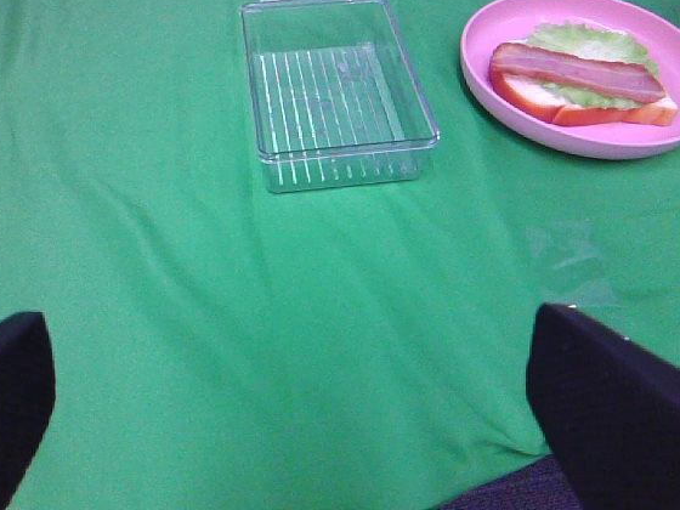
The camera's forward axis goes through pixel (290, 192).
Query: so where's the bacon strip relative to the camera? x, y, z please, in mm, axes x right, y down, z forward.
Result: (270, -93, 500)
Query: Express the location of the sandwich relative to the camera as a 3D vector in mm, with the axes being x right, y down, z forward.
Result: (235, -99, 503)
